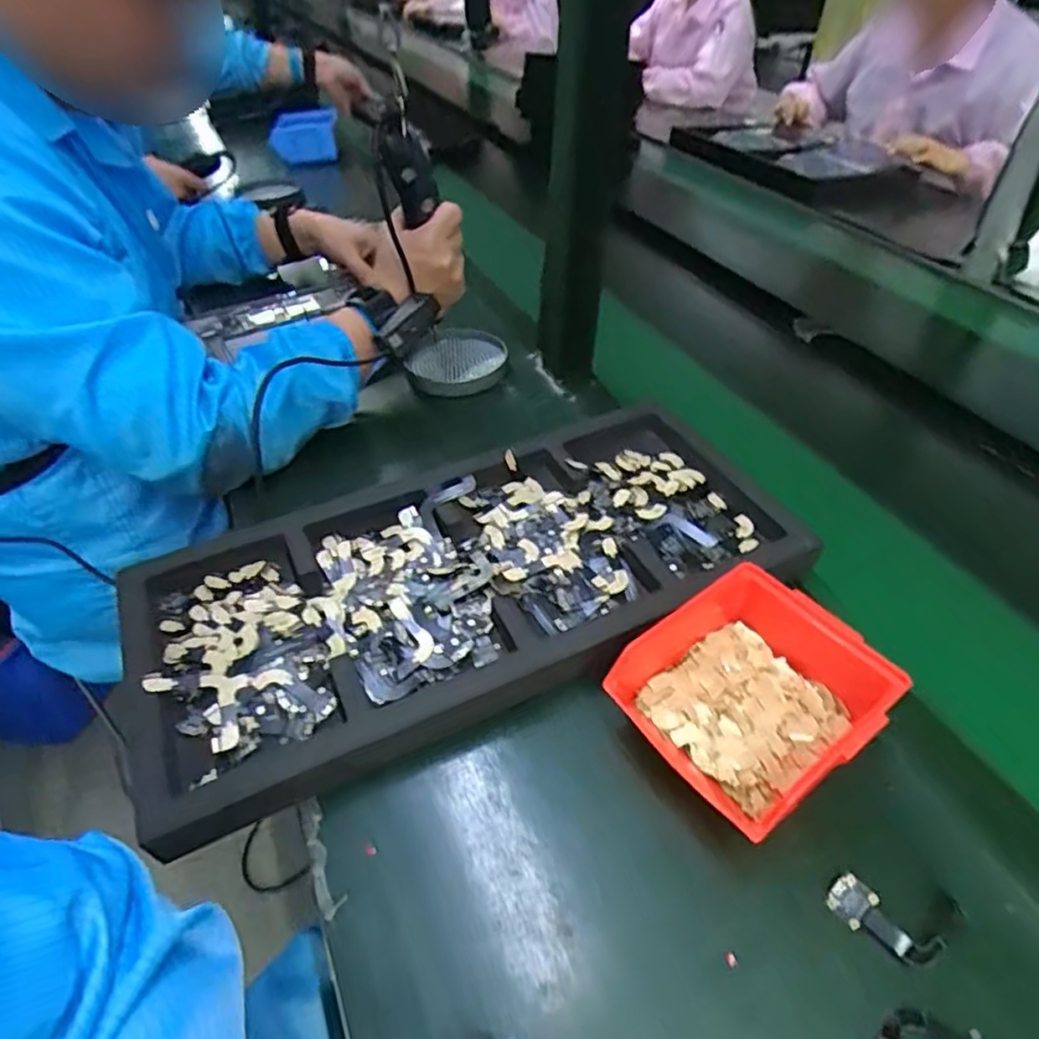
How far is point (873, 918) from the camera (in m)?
0.34
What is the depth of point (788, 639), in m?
0.38
